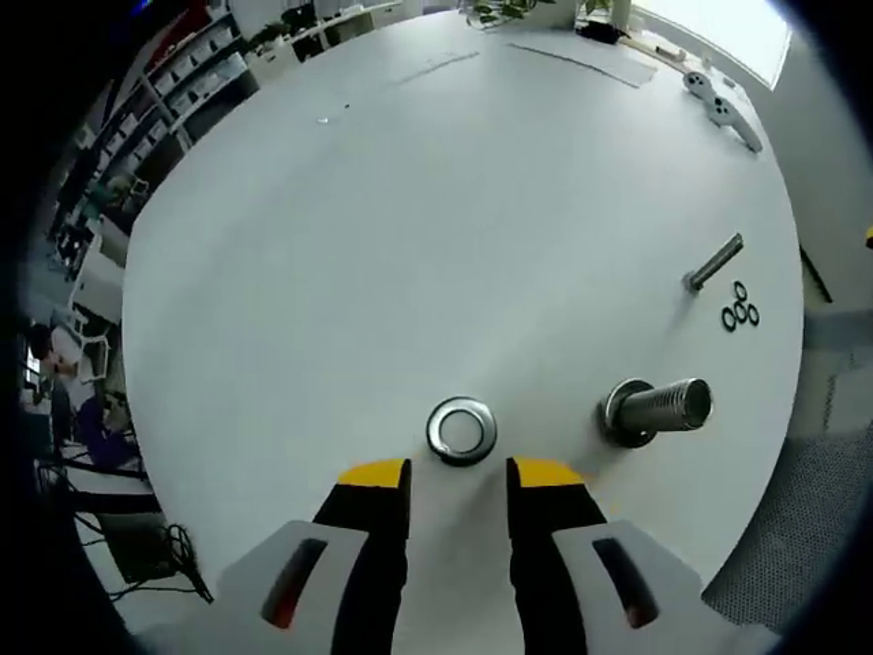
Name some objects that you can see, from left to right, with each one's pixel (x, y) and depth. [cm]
- metal washer: [478, 410], 14.6 cm
- metal washer: [609, 408], 12.4 cm
- large metal bolt: [633, 412], 10.8 cm

